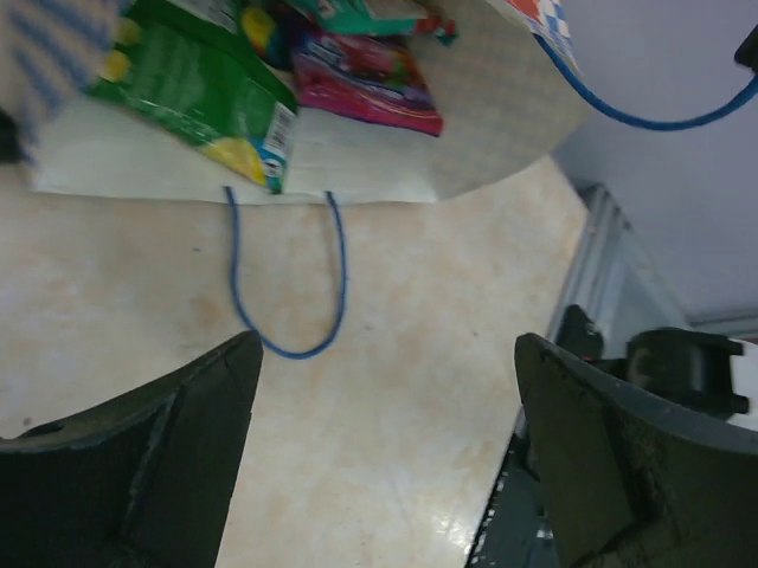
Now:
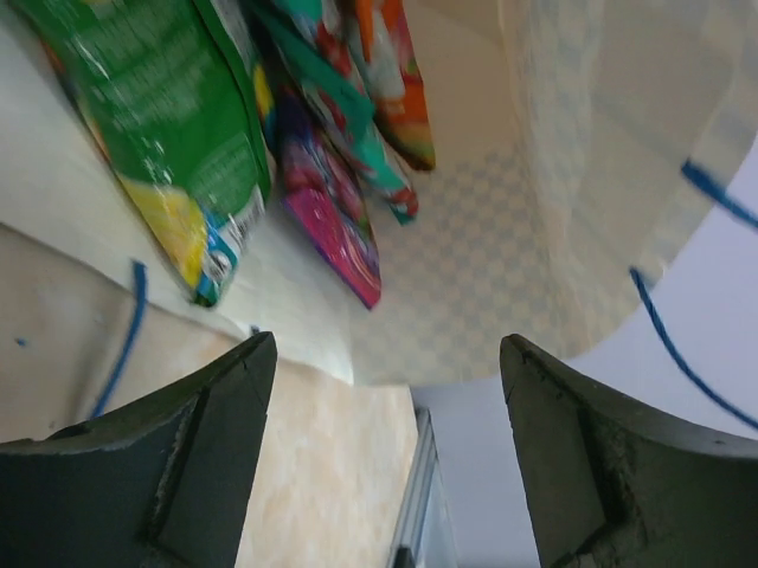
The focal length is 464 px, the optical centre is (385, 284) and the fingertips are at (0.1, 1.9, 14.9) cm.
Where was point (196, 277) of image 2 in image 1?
[263, 179]
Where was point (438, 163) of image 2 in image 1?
out of view
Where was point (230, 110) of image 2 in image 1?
[228, 69]
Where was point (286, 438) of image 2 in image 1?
[394, 251]
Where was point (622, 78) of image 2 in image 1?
out of view
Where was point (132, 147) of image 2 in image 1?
[184, 132]
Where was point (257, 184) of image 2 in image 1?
[276, 100]
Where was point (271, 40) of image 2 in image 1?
out of view
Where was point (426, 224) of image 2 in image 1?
[468, 35]
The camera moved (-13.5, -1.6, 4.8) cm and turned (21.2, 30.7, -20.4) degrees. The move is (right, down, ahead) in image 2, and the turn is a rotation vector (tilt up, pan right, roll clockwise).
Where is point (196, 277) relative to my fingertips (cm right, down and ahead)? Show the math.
Same point in image 1: (263, 179)
Lens distortion: small
Corrected for the turn = (263, 179) rotated by (-21.2, -30.7, 20.4) degrees = (-36, 247)
Parallax in x = -36 - 196 = -232 px
Pixels from centre = -36 - 385 = -421 px
Depth = (focal length · move right - pixels from centre · move ahead) / parallax = (464 · (-13.5) - (-421) · 4.8) / (-232) = (-6264 - (-2020.8)) / (-232) = -4243.2 / (-232) = 18.3 cm
Right of the camera = (x - centre x) · depth / focal length = (196 - 385) · 18.3 / 464 = -7.5 cm
Down from the camera = (y - centre y) · depth / focal length = (277 - 284) · 18.3 / 464 = -0.3 cm
From the fingertips = (right, down, depth) - fingertips = (-7.5, -0.3, 18.3) - (0.1, 1.9, 14.9) = (-7.6, -2.2, 3.4) cm
Between the fingers? no
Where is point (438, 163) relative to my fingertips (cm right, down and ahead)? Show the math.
Same point in image 1: out of view, so can't triangulate
Estimated depth ≈ 37.1 cm
Right of the camera = (x - centre x) · depth / focal length = (438 - 385) · 37.1 / 464 = 4.2 cm
Down from the camera = (y - centre y) · depth / focal length = (163 - 284) · 37.1 / 464 = -9.7 cm
From the fingertips = (right, down, depth) - fingertips = (4.2, -9.7, 37.1) - (0.1, 1.9, 14.9) = (4.1, -11.6, 22.2) cm
Between the fingers? no
